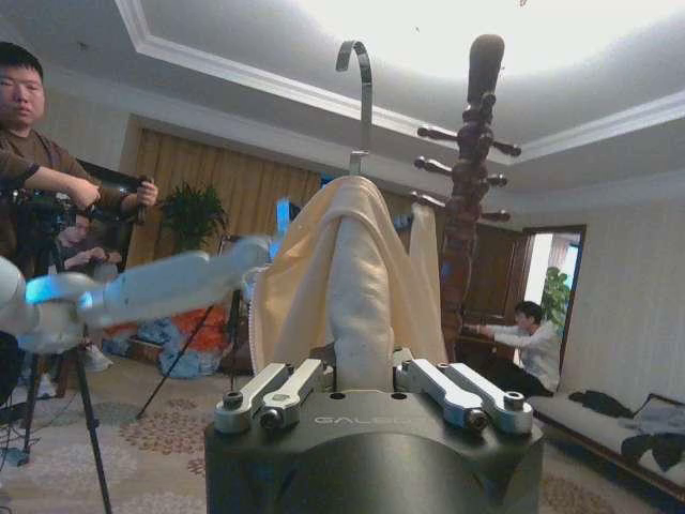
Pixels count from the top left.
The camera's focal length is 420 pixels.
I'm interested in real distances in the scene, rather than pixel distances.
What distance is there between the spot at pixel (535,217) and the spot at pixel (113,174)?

4.65m

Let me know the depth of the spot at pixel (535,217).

5.14m

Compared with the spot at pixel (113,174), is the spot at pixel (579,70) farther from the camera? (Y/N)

N

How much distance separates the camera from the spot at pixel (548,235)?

4.91m

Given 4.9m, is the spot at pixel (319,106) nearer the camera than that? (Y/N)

Y

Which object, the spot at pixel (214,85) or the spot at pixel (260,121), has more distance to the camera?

The spot at pixel (260,121)

